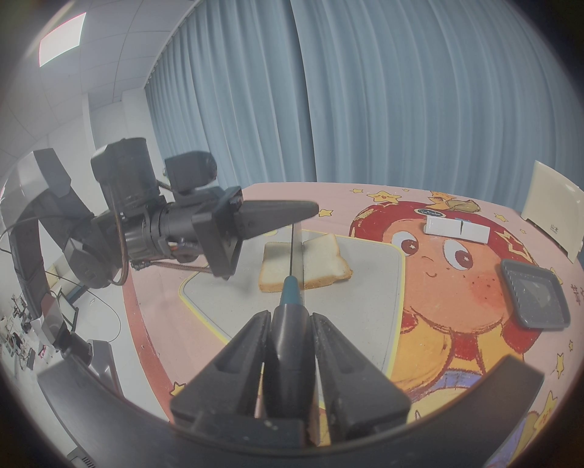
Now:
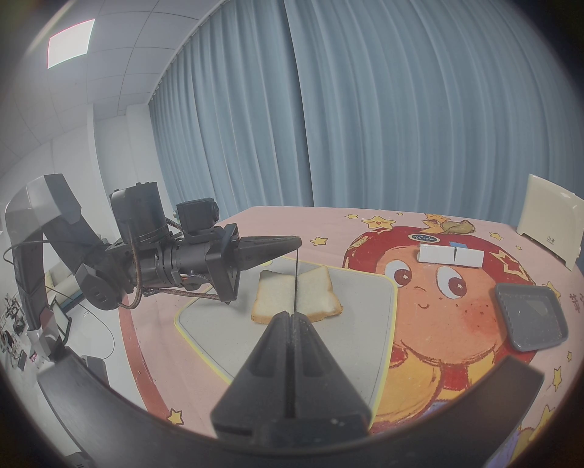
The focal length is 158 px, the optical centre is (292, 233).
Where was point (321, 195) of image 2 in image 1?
[324, 172]
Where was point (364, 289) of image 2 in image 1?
[372, 256]
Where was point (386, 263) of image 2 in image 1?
[393, 233]
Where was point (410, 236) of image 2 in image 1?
[416, 210]
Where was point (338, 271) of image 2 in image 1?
[345, 239]
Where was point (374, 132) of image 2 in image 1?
[380, 109]
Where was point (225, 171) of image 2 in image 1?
[225, 150]
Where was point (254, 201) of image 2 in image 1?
[255, 177]
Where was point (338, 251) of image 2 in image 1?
[344, 222]
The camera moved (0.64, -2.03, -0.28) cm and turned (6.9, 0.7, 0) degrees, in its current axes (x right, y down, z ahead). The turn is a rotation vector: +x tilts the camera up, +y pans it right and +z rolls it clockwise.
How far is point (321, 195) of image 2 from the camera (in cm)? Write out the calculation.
In image 1: (324, 172)
Lens distortion: small
With the camera's turn undone = (324, 172) rotated by (-6.9, -0.7, 0) degrees = (321, 193)
Shift in y = 193 − 195 = -2 px, too small to triangulate
Depth ≈ 101.3 cm
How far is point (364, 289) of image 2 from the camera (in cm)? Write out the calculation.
In image 1: (372, 256)
Lens distortion: too large to triangulate
Depth ≈ 18.5 cm
